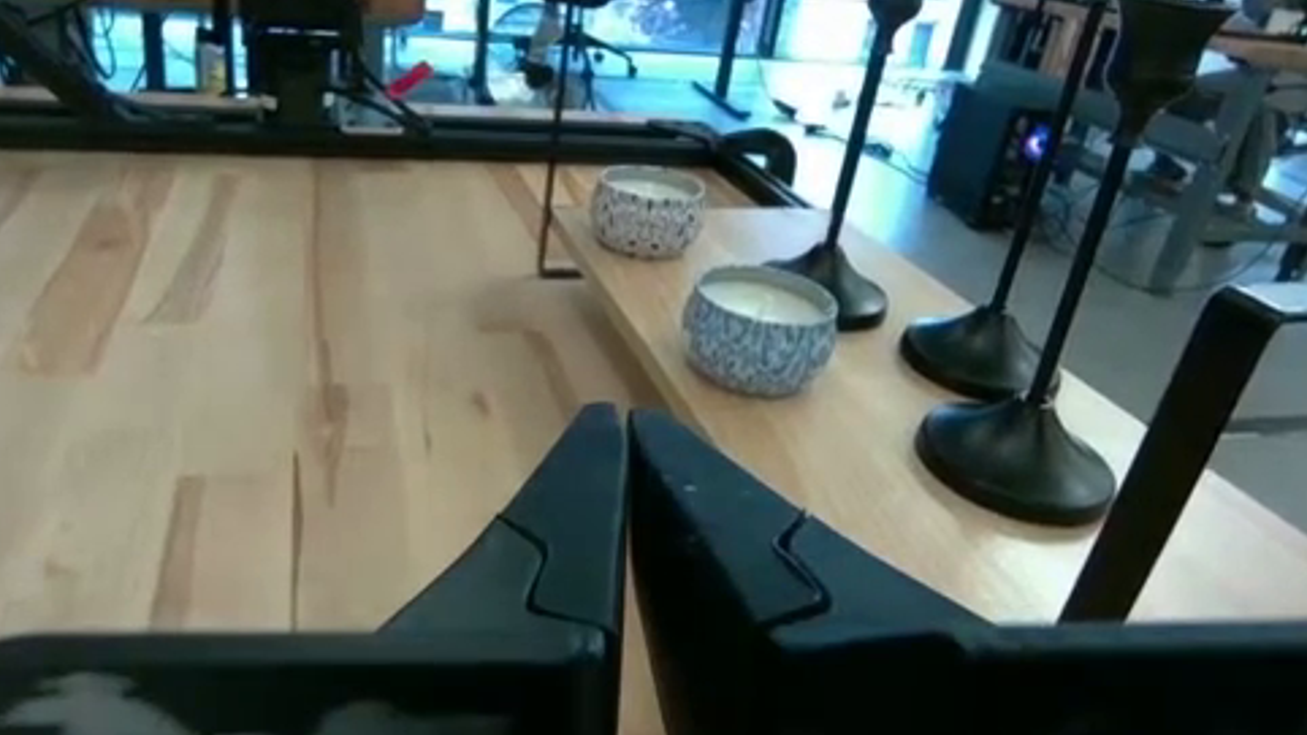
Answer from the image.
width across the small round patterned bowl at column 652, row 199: 0.059 metres.
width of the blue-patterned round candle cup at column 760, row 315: 0.060 metres.
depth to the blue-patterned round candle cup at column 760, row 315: 0.367 metres.
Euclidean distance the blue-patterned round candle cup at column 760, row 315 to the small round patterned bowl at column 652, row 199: 0.117 metres.
